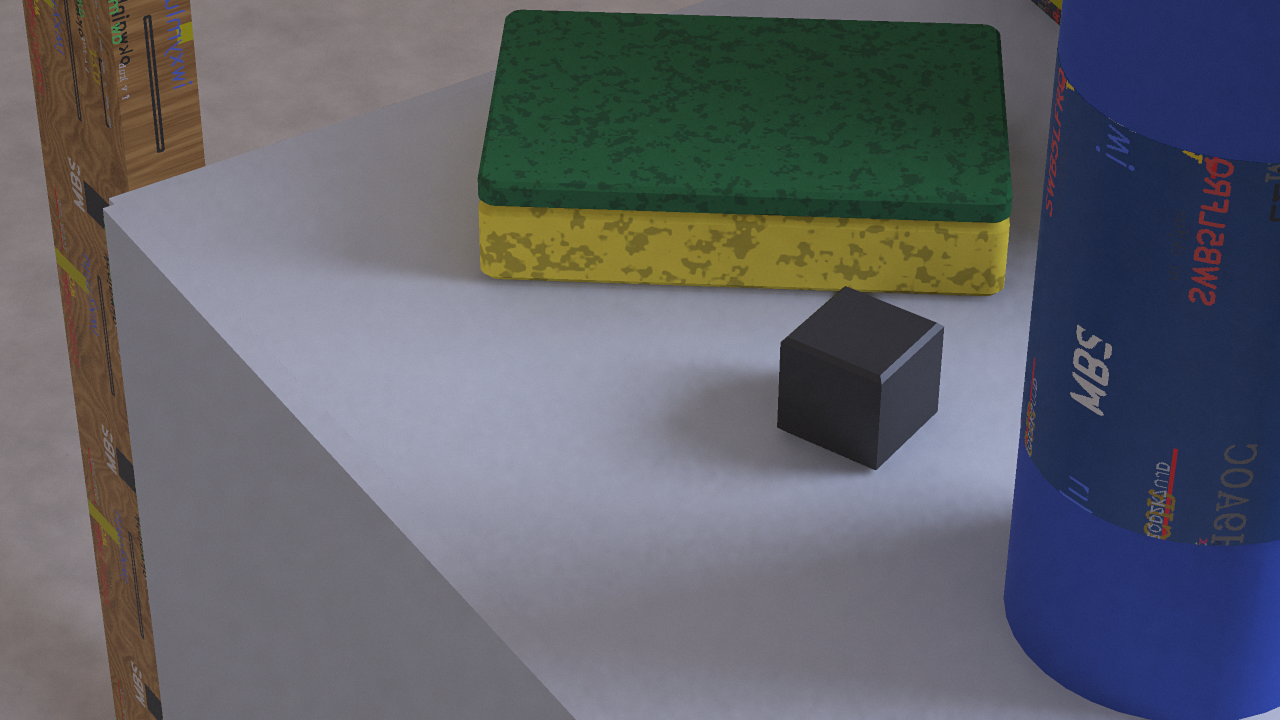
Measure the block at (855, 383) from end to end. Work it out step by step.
Real size ≈ 3.0 cm
Endpoints: (829, 450), (888, 303)
Apparent size = √((888 − 829)² + (450 − 303)²) = 158 px
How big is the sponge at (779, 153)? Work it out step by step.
Real size ≈ 10.7 cm
Endpoints: (484, 143), (1009, 161)
Apparent size = √((1009 − 484)² + (161 − 143)²) = 525 px
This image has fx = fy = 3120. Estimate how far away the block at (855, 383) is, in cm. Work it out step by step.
Distance from the camera = focal length × real size / apparent size = 3120 × 3.0 / 158 = 59.2 cm
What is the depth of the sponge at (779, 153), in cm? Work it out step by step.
Distance from the camera = focal length × real size / apparent size = 3120 × 10.7 / 525 = 63.6 cm
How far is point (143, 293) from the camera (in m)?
0.66
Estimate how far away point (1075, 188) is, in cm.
49.1
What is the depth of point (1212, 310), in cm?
48.5
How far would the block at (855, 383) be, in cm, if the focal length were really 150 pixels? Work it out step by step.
Distance from the camera = focal length × real size / apparent size = 150 × 3.0 / 158 = 2.8 cm
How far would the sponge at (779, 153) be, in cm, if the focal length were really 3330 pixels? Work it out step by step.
Distance from the camera = focal length × real size / apparent size = 3330 × 10.7 / 525 = 67.9 cm
